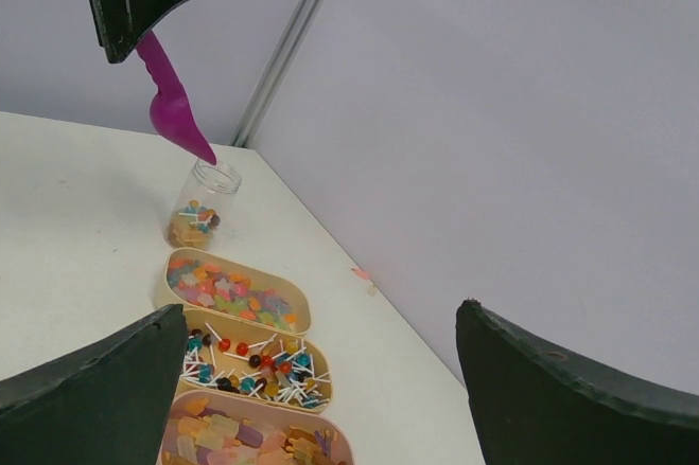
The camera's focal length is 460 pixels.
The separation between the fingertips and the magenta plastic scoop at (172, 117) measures 15.7in.
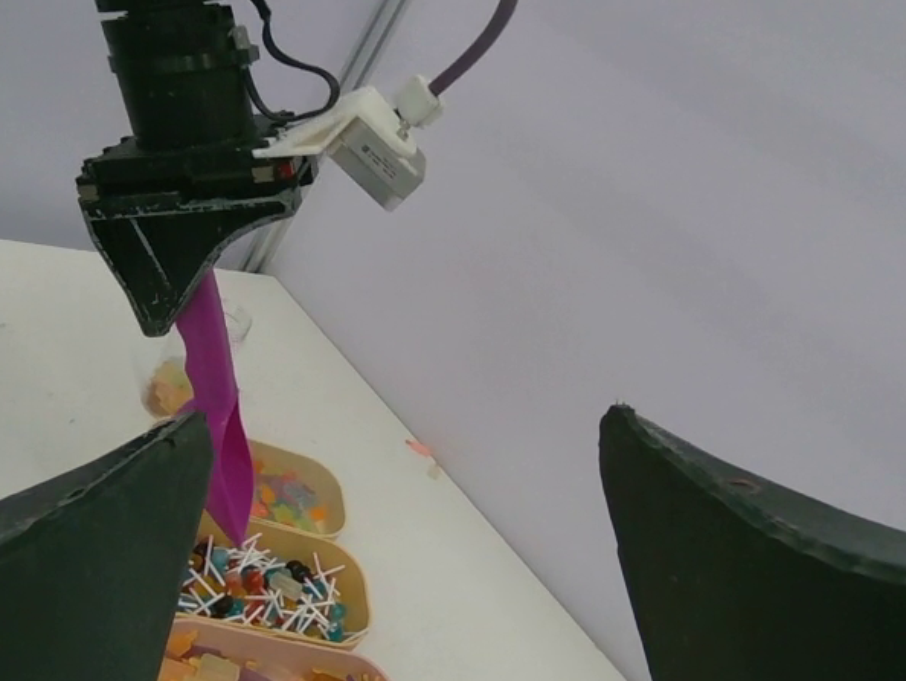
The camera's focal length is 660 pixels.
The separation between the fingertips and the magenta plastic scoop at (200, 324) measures 9.5in.
